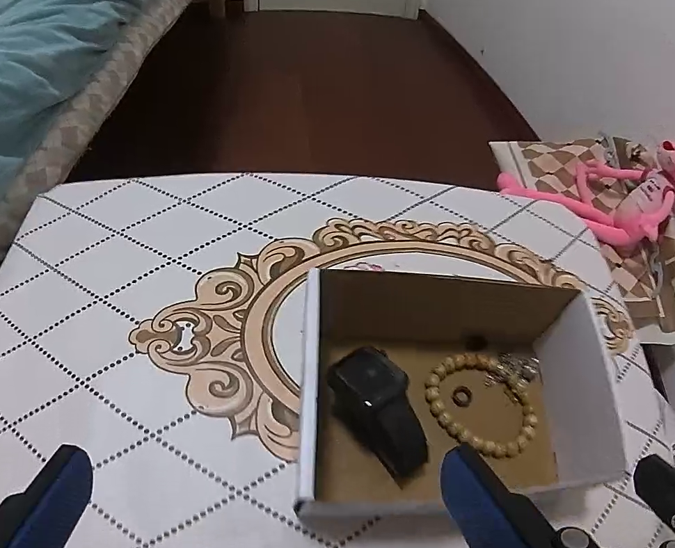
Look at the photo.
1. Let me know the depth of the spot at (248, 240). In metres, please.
0.330 m.
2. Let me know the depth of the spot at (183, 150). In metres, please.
1.110 m.
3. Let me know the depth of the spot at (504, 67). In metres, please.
1.397 m.
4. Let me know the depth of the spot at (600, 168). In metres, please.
0.806 m.
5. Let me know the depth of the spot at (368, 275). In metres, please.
0.233 m.
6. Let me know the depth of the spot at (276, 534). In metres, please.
0.202 m.
